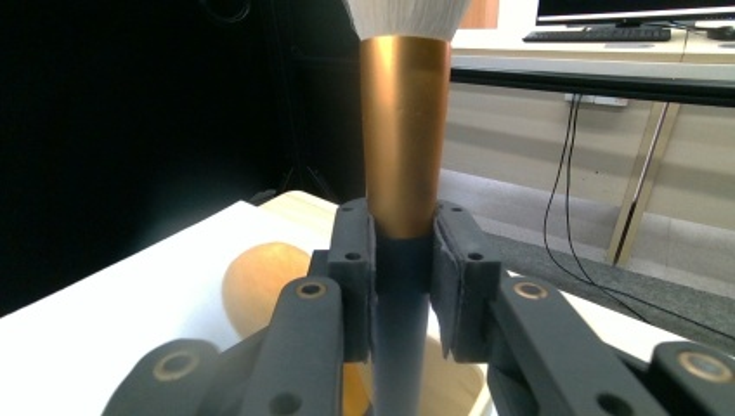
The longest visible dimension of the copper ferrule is 4.5 centimetres.
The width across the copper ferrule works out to 1.8 centimetres.
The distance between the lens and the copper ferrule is 7.9 centimetres.
